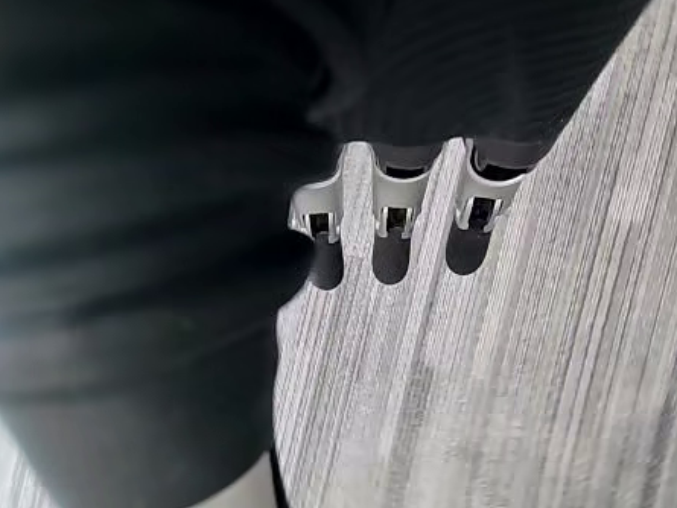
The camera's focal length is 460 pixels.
[INFO] measured depth of the spot at (x=613, y=314): 19.9 inches
[INFO] the spot at (x=438, y=99) z distance from camera: 3.2 inches
[INFO] Euclidean the spot at (x=656, y=174)–the spot at (x=661, y=146): 1.2 inches
[INFO] the spot at (x=568, y=269) camera range: 21.0 inches
